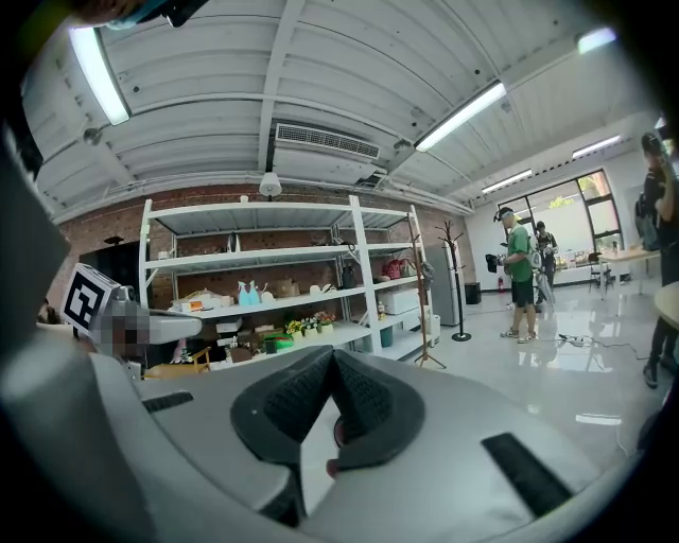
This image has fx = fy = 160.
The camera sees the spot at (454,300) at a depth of 2.38 metres.
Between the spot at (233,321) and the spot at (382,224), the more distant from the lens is the spot at (382,224).
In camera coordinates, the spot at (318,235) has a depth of 2.09 metres.
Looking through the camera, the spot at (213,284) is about 1.50 metres away.
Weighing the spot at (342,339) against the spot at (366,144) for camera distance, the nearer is the spot at (342,339).
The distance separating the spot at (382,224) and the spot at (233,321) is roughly 2.27 metres.
